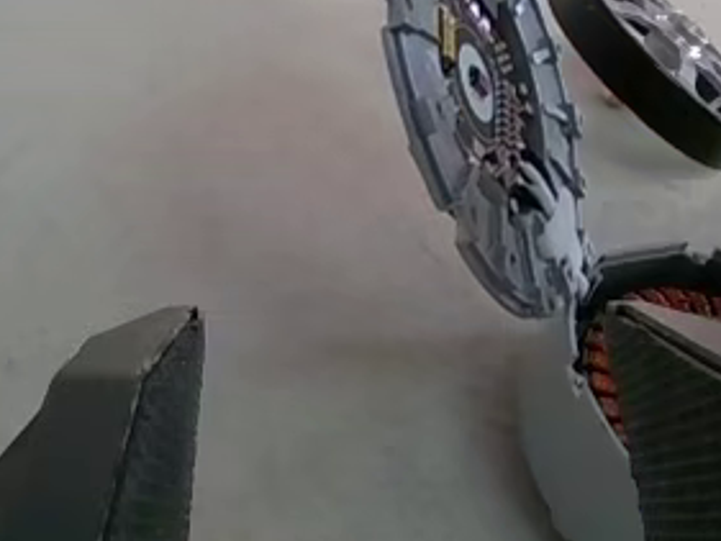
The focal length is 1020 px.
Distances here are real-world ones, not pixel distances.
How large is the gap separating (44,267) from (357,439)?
6.9 cm

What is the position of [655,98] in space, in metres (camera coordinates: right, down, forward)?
(0.089, -0.052, 0.309)

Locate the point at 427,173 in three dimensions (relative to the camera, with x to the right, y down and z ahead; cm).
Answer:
(1.0, -1.5, 15.6)

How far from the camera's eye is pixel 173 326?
0.095 meters

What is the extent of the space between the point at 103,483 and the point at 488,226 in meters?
0.113

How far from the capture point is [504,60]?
211 mm

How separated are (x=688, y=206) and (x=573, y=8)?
2.82 inches

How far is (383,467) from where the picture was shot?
19.0cm

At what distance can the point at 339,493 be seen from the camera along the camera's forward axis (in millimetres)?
182

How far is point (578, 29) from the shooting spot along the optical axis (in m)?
0.313

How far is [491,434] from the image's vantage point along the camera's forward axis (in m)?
0.206

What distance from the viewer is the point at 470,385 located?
0.215m

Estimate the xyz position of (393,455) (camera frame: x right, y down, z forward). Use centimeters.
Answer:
(0.6, 3.5, 19.3)

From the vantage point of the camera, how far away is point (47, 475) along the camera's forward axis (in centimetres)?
6.9

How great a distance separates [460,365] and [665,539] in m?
0.126

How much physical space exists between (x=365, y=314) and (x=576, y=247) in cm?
4.7

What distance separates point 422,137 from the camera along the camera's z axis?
158 mm
